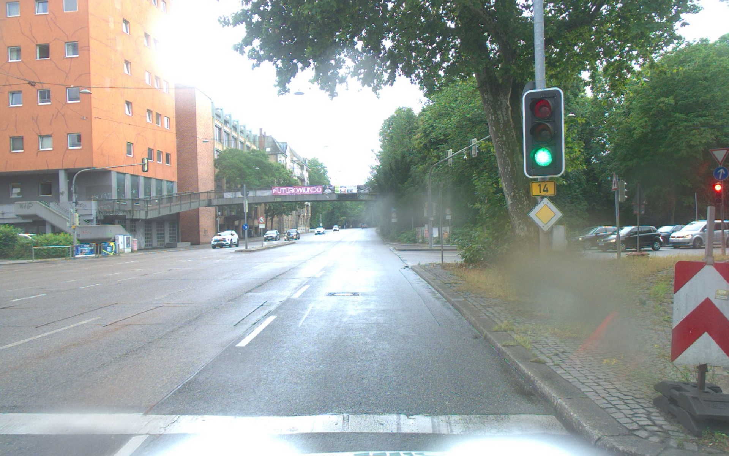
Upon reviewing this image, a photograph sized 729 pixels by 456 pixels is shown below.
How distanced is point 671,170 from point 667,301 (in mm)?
49203

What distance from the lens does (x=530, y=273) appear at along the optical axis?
1774 cm

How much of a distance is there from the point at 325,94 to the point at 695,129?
41177 millimetres

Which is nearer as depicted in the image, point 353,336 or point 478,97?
point 353,336

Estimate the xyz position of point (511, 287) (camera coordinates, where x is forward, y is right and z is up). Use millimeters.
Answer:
(13672, 3146, -1351)

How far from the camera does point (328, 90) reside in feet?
83.8

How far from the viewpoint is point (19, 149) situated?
185 feet

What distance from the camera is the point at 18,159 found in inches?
2209

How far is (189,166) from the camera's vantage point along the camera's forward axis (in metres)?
77.6

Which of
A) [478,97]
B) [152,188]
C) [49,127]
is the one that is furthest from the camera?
[152,188]

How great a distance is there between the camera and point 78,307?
12507 mm

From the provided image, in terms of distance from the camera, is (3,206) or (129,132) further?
(129,132)

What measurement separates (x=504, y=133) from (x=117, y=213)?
4310cm

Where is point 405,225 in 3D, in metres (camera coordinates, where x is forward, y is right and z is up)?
(64.43, 3.66, -0.09)

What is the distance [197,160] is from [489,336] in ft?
241

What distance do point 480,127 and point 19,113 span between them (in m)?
41.9

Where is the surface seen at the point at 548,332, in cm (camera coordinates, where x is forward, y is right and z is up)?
(820, 238, -138)

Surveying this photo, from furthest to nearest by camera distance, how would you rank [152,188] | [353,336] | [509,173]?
1. [152,188]
2. [509,173]
3. [353,336]

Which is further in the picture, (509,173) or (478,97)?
(478,97)

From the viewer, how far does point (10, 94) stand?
5621cm

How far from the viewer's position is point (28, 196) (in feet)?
195

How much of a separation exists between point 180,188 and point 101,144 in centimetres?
2135

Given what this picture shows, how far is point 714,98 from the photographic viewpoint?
54964mm
